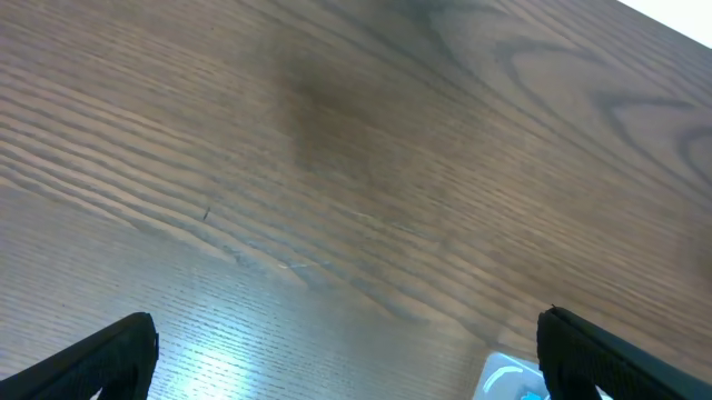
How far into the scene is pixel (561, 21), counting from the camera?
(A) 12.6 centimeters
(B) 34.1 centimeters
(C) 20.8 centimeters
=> B
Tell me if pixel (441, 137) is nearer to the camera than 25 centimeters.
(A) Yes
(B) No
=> B
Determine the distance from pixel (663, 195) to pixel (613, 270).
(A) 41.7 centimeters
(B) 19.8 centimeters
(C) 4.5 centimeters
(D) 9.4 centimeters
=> D
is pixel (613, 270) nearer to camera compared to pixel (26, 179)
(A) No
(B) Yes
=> A
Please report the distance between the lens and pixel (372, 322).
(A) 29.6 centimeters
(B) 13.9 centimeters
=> A
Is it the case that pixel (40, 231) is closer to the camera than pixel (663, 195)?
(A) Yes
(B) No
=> A
